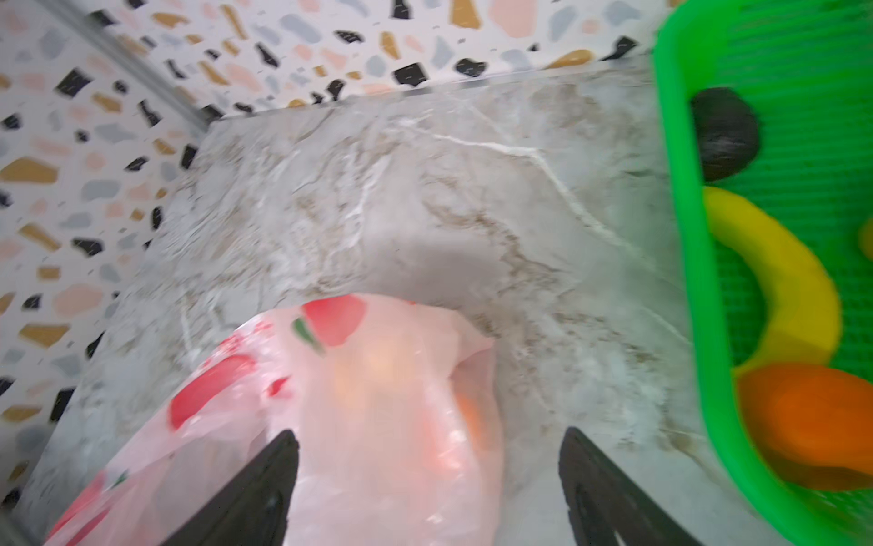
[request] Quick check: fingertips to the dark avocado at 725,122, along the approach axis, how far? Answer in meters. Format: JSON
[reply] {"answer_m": 0.201}
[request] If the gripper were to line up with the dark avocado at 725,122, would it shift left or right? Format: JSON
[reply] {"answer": "right"}
